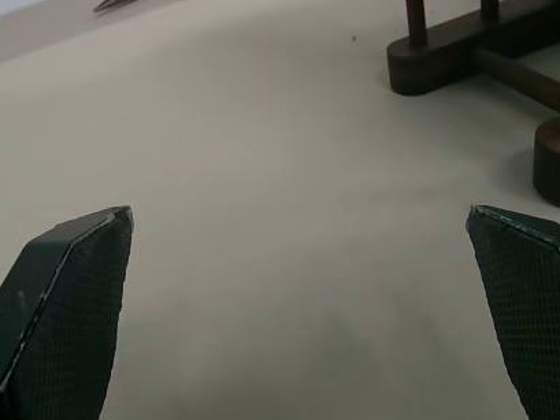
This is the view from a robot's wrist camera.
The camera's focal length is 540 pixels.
Input: What's the camera depth reading for point [518, 348] in inches? Just the number.
Output: 3.5
Input: i need the depth for point [501, 271]
In inches, please. Just the number.
Output: 3.7
Input: If you stretched a string from point [423, 419] straight to point [518, 348], how long would it be in inches? Just the number.
Output: 1.2
Input: Work out how far point [416, 55] is from point [501, 271]. In inches, please. Just the number.
Output: 6.2
Input: Camera-wise, point [416, 55] or point [301, 286], which is closer?
Output: point [301, 286]
Input: Check whether the distance from the camera to point [433, 121] is below 11 inches. Answer yes or no.
Output: Yes.
